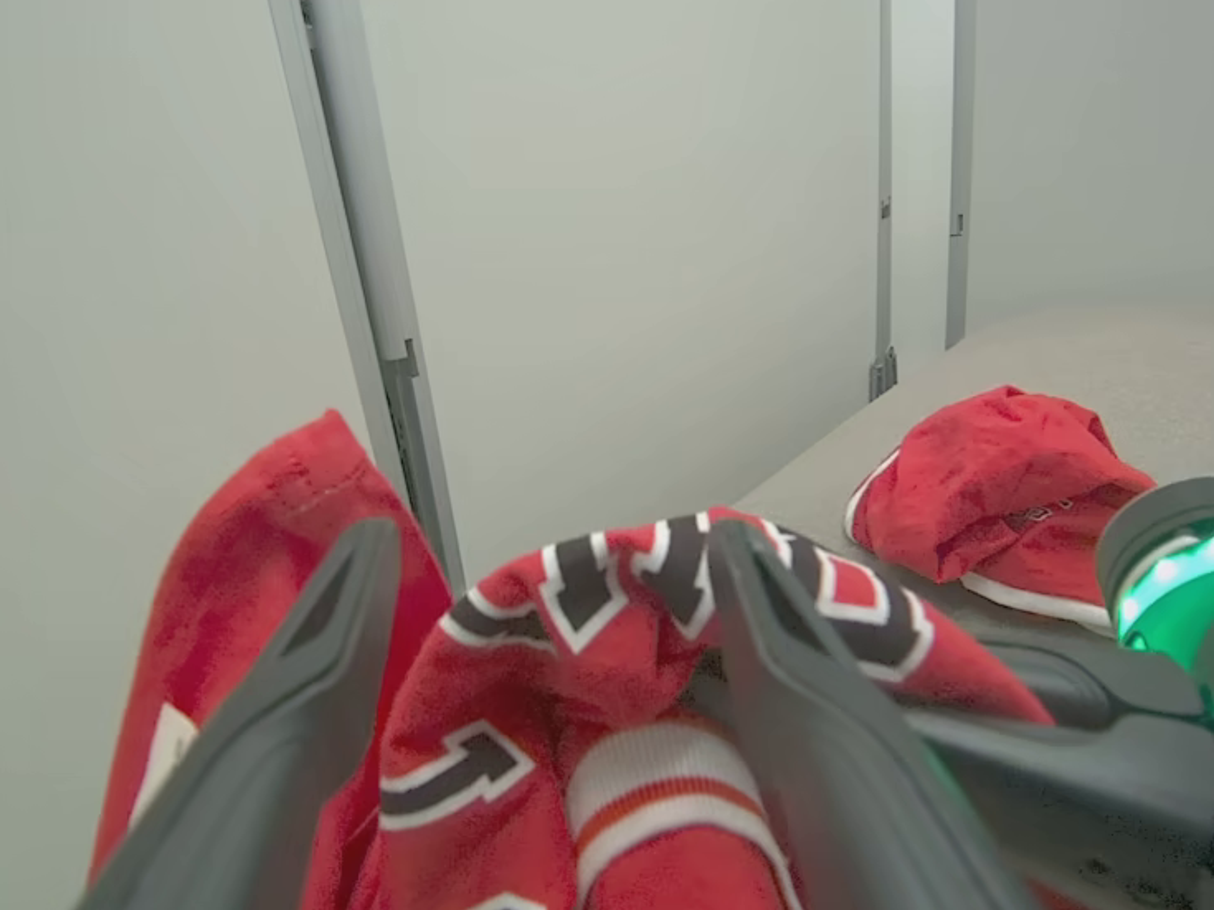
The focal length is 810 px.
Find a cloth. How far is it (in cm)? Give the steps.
Position in the image: (983, 507)
Edges: (972, 590), (1031, 393)
Apparent size = √((1031 − 972)² + (590 − 393)²) = 206 px
True size ≈ 11.0 cm
Depth = focal length × true size / apparent size = 810 × 11.0 / 206 = 43.3 cm
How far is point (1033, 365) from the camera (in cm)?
82.4
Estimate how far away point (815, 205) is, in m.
1.26
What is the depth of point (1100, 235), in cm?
127.0
